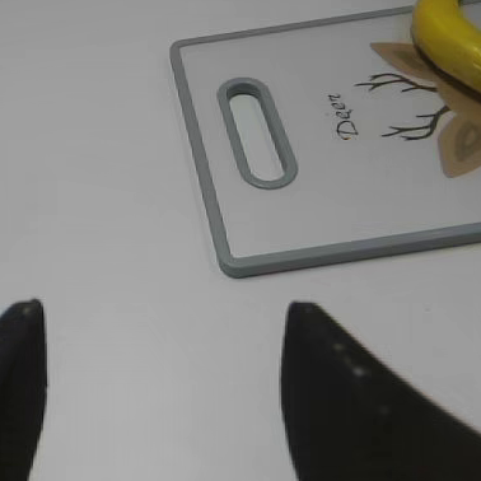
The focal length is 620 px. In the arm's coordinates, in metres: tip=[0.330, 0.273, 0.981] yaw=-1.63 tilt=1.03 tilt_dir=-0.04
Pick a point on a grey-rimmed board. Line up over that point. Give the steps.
Grey-rimmed board: pixel (406, 166)
Where the gripper would land: below the image
Error right in the image ≈ 0.159 m
Error up in the image ≈ 0.222 m
Image right, in the arm's axes = (cos(yaw), sin(yaw)) = (cos(-1.63), sin(-1.63)) = (-0.059, -0.998)
Image up, in the arm's axes = (-sin(yaw), cos(yaw)) = (0.998, -0.059)
Move = error right × image right + error up × image up = 0.159 × (-0.059, -0.998) + 0.222 × (0.998, -0.059) = (0.212, -0.172) m
Goal = tip + move = (0.330, 0.273) + (0.212, -0.172) = (0.542, 0.101) m
Distance to move = √(0.212² + (-0.172)²) = 0.273 m
Already lined up (within 0.02 m)? 0.273 ≥ 0.02, so no
